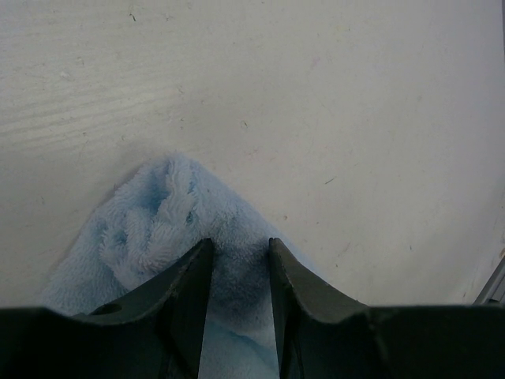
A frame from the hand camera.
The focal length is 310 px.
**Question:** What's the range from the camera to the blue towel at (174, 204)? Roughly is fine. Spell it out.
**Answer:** Thirteen centimetres

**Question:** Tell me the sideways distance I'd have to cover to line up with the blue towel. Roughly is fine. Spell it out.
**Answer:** Left three centimetres

